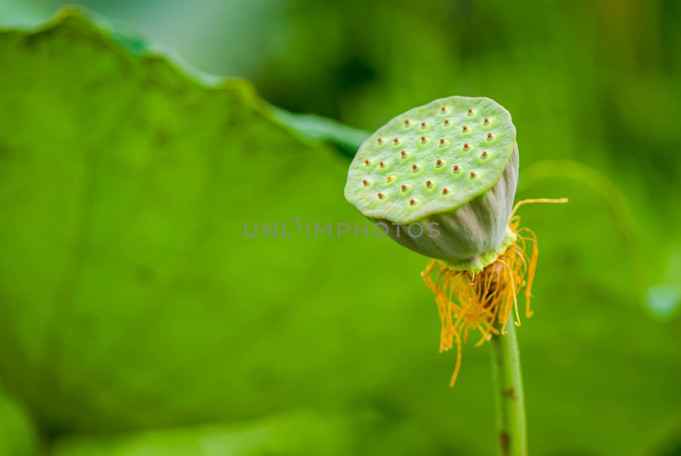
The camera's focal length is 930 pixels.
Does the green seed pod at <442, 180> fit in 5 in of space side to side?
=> yes
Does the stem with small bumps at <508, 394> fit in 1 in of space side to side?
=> yes
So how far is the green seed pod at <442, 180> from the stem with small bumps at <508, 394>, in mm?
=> 109 mm
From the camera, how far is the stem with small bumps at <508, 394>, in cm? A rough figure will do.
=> 43 cm
